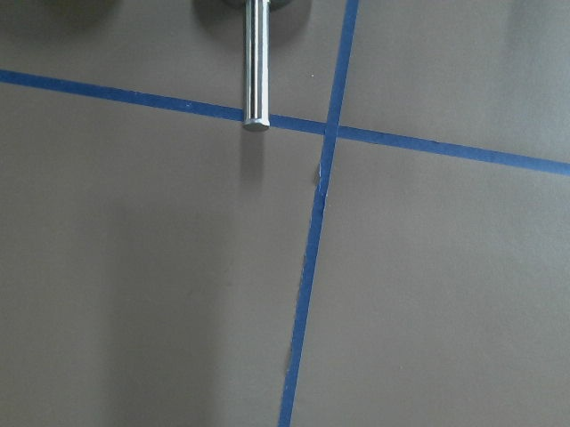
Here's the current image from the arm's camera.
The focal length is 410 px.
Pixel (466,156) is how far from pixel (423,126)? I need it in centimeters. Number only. 4.3
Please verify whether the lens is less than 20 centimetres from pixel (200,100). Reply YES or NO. NO.
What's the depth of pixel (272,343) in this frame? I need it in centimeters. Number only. 33.4
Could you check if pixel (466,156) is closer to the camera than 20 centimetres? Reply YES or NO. NO.
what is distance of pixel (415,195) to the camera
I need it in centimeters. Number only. 33.8
